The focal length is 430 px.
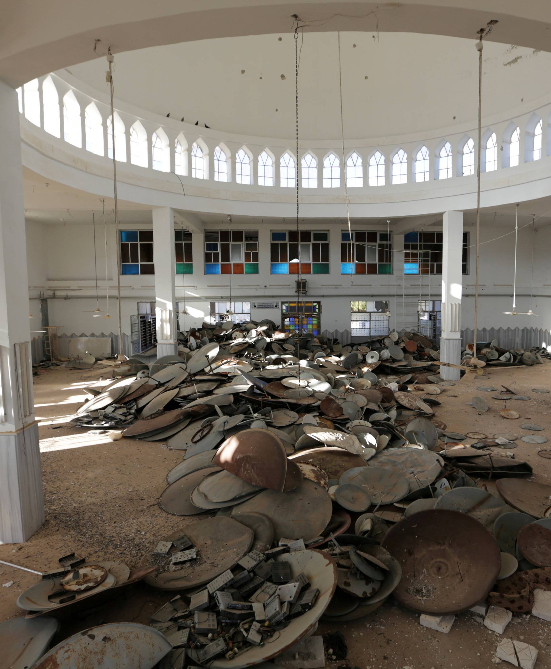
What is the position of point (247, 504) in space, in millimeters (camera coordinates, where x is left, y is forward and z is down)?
(339, 5129, 2041)

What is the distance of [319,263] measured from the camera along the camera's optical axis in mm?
20875

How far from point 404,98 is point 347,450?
536 inches

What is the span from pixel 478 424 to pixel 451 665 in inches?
285

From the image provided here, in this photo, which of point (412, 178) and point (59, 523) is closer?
point (59, 523)

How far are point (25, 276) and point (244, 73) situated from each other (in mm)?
12355

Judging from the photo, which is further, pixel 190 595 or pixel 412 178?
pixel 412 178

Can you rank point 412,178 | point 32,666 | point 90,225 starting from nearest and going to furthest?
point 32,666, point 412,178, point 90,225

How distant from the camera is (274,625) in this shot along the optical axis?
3.38 m

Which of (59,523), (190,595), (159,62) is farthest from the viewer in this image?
(159,62)

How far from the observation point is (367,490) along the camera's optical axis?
556cm

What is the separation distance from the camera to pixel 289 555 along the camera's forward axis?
410 centimetres

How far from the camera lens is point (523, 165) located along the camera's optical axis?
527 inches

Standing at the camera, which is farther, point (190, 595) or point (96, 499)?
point (96, 499)

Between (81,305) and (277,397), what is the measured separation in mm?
14646

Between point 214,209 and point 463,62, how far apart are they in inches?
367

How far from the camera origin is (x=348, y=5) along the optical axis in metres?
3.98

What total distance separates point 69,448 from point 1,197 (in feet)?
16.7

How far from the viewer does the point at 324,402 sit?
8445 millimetres

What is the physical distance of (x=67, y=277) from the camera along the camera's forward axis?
19953 mm

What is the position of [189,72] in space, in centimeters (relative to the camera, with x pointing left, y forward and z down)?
(278, 1383, -849)

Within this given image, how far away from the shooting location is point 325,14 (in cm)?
415

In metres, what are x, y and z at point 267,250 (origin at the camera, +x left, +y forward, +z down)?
(0.39, 20.50, -4.02)
